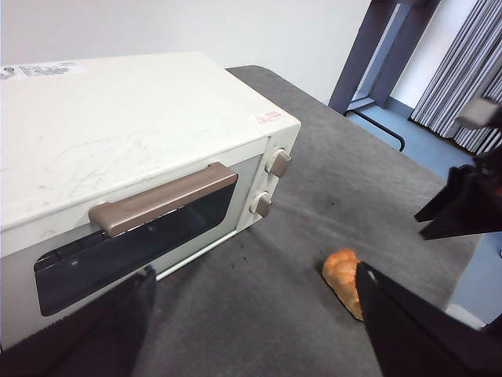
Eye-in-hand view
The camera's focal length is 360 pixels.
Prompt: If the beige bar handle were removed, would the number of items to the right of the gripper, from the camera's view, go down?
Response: no

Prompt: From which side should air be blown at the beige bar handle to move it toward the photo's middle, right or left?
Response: left

